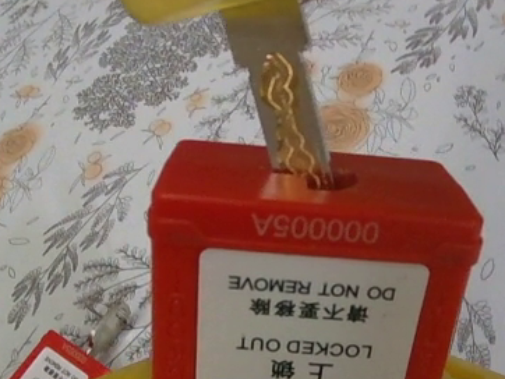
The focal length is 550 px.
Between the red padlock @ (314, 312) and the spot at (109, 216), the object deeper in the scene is the spot at (109, 216).
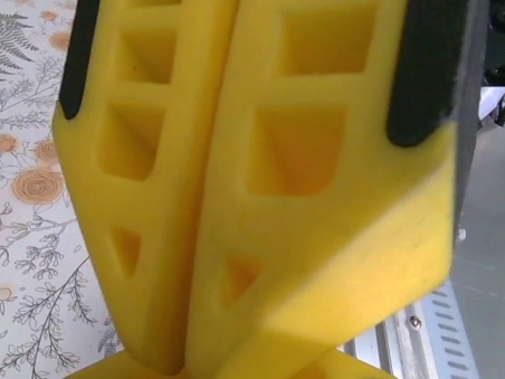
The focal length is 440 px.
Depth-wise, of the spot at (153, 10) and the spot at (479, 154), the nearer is the spot at (153, 10).
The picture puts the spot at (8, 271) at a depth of 0.290 m.
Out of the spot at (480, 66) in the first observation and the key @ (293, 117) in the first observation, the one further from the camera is the spot at (480, 66) in the first observation.
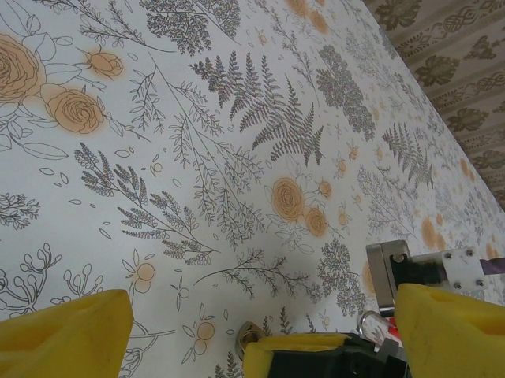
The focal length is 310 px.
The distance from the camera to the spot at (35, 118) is 0.166 m.
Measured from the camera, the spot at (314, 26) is 0.365 m away.
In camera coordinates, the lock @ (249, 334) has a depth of 0.223 m.
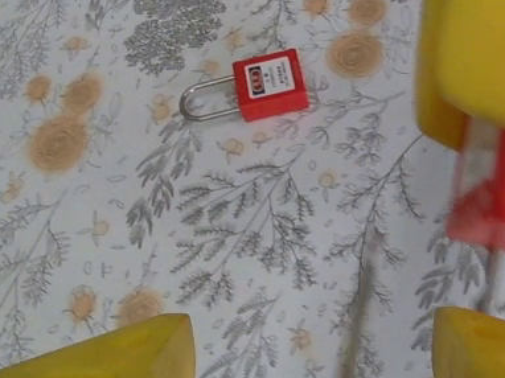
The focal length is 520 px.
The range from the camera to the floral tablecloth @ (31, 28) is 0.429 m.
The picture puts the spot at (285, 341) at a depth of 0.294 m.
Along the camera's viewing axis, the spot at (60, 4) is 0.433 m out.
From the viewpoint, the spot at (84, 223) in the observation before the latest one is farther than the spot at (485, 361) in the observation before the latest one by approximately 0.114 m.
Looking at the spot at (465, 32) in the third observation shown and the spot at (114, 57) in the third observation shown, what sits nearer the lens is the spot at (114, 57) in the third observation shown.
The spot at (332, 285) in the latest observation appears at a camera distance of 0.299 m.
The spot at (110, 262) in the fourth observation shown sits 0.336 m from the camera.
